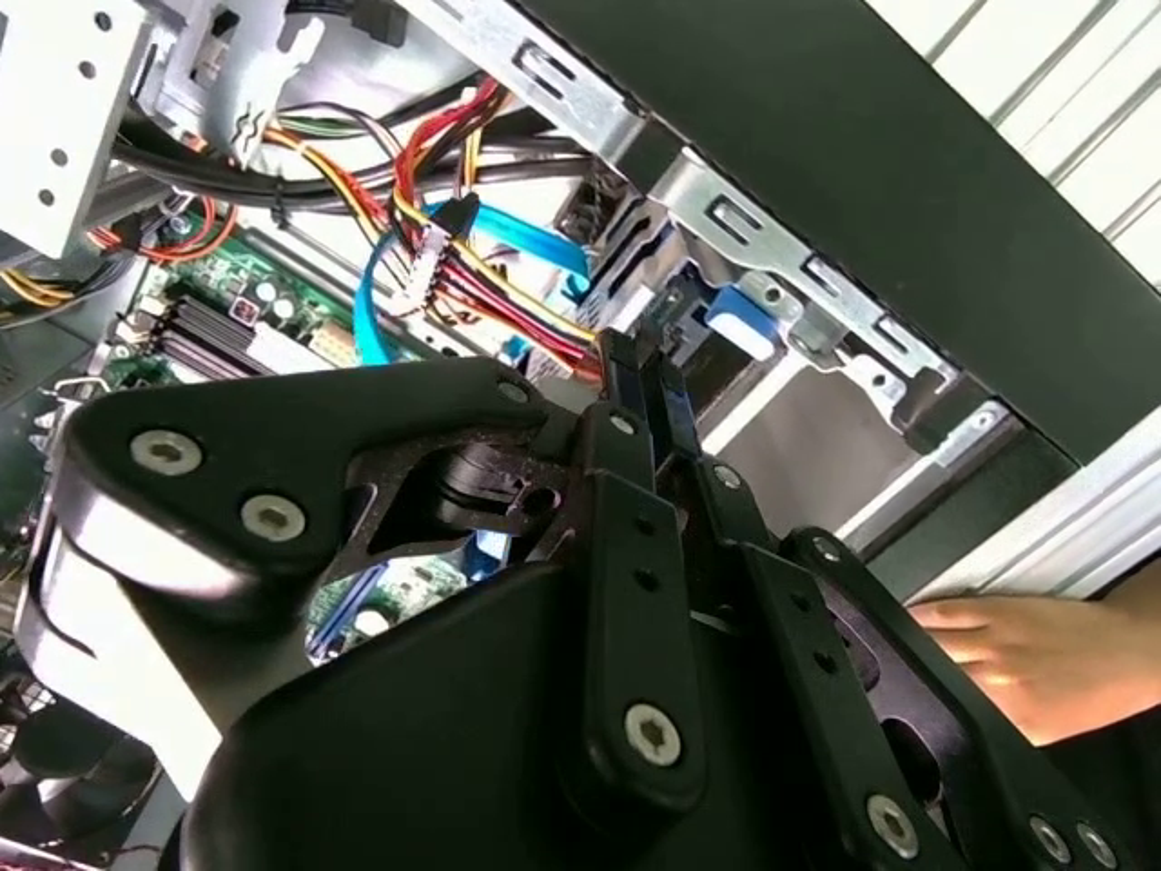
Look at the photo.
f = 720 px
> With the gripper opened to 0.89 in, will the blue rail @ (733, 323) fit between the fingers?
Yep
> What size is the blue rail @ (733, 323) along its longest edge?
1.8 cm.
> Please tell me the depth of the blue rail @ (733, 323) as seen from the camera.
About 16.6 cm from the camera.
